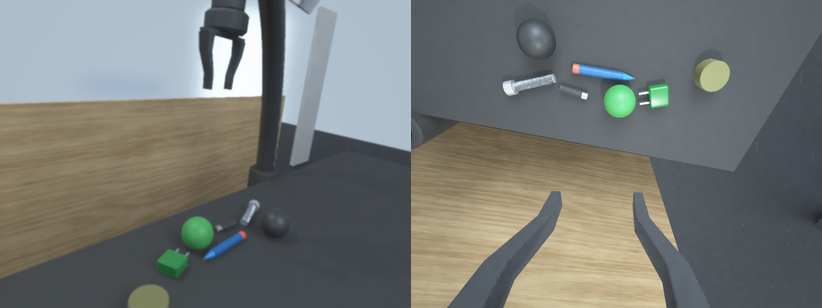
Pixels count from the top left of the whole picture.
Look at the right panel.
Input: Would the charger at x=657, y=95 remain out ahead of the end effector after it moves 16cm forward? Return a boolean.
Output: true
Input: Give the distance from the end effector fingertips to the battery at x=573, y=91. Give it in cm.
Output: approximately 27.0cm
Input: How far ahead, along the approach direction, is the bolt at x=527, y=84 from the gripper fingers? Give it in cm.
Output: approximately 25.3cm
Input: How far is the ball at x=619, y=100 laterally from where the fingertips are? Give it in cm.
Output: right: 1.9cm
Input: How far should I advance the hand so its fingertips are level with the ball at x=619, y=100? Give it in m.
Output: approximately 0.223m
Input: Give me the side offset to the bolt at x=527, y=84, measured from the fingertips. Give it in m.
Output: left: 0.142m
